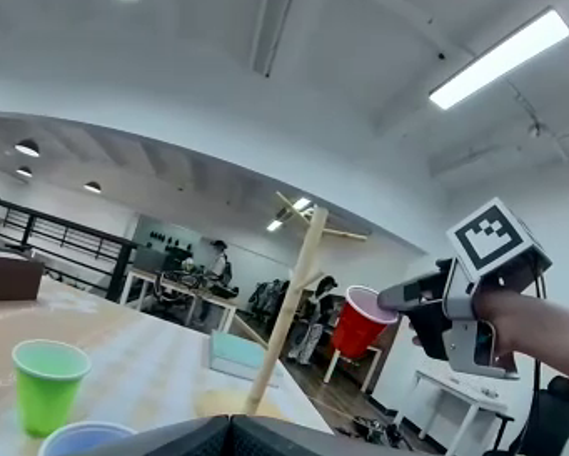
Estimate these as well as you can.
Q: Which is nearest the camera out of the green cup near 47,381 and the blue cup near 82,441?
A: The closer one is the blue cup.
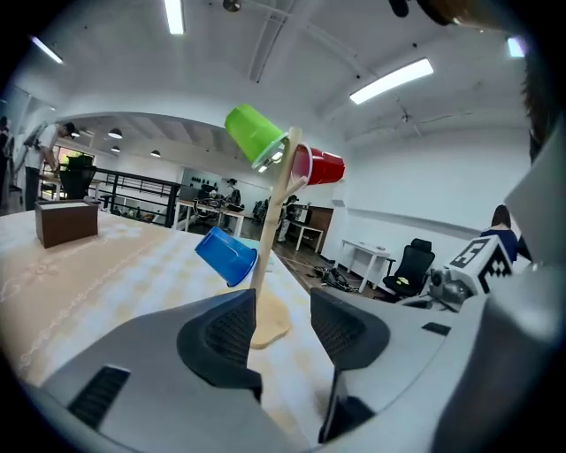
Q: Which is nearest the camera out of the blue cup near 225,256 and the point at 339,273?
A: The closer one is the blue cup near 225,256.
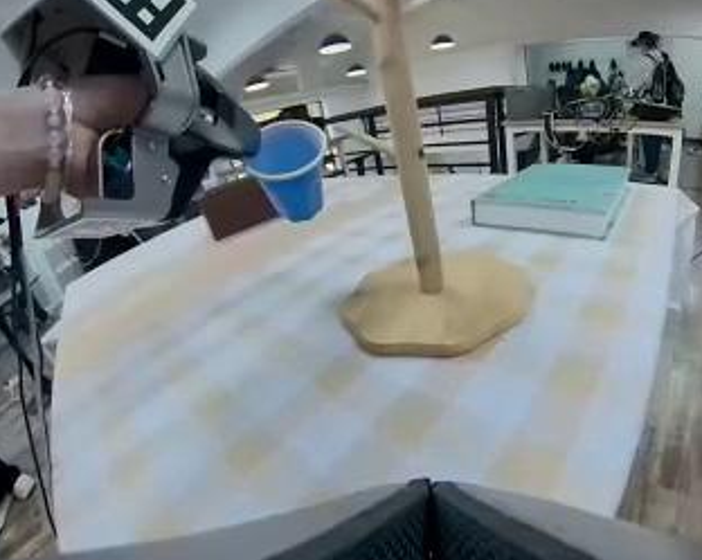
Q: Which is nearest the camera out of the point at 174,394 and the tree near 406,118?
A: The closer one is the tree near 406,118.
